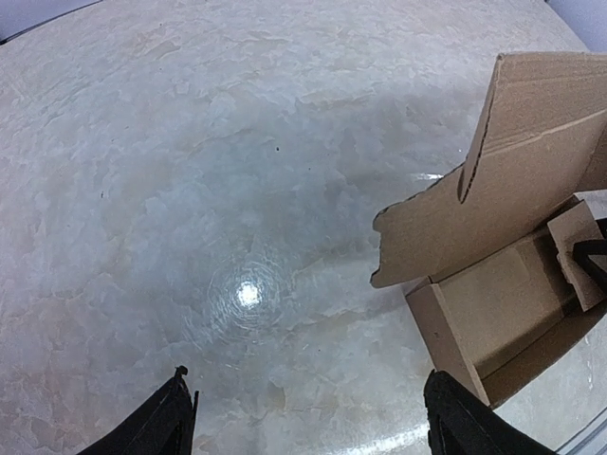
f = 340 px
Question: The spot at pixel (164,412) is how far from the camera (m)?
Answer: About 0.074 m.

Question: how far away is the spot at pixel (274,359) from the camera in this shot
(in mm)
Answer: 219 mm from the camera.

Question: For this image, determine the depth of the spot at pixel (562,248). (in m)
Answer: It's roughly 0.225 m from the lens.

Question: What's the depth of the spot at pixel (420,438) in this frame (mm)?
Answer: It's about 201 mm away.

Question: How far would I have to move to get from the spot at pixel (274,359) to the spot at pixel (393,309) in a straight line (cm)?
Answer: It comes to 9.3 cm.

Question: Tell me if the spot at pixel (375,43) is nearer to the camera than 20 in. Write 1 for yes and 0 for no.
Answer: 1

